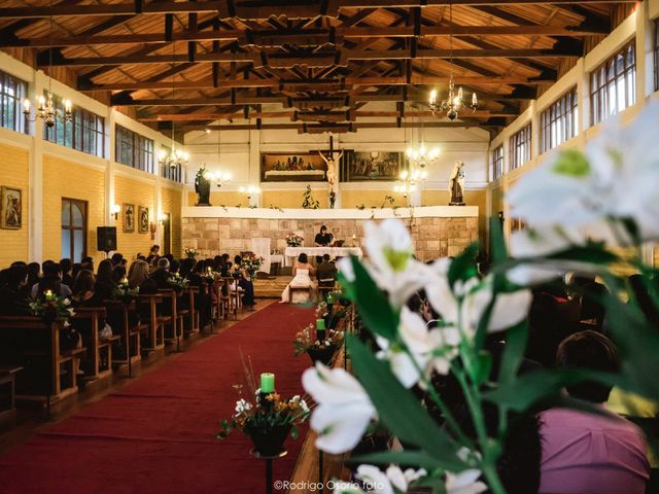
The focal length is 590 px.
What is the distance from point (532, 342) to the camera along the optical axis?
3850 millimetres

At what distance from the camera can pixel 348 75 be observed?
16.2 m

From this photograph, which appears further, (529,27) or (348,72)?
(348,72)

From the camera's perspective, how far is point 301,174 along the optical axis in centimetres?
2178

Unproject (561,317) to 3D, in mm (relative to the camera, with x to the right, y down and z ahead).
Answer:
(1732, 526, 4391)

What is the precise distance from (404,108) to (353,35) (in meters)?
8.09

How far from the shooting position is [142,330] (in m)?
7.95

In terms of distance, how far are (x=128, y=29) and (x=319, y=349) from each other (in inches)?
414

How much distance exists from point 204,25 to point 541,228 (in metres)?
15.2

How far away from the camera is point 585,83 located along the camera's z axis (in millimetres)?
11625

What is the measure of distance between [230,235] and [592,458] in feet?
56.7

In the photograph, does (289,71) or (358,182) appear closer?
(289,71)

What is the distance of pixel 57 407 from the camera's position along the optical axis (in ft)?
18.0

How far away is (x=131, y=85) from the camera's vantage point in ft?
44.8

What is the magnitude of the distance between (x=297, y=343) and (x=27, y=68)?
9.33m

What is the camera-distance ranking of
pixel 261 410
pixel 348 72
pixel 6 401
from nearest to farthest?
pixel 261 410
pixel 6 401
pixel 348 72

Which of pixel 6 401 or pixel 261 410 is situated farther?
pixel 6 401

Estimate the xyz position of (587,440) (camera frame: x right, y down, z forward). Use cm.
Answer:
(90, 68, 205)

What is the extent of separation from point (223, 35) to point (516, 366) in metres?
11.5

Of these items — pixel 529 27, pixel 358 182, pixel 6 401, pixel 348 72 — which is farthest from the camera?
pixel 358 182

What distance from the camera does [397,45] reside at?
15805mm

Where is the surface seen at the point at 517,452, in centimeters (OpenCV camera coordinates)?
(42, 46, 130)

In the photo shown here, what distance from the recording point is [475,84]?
1577cm
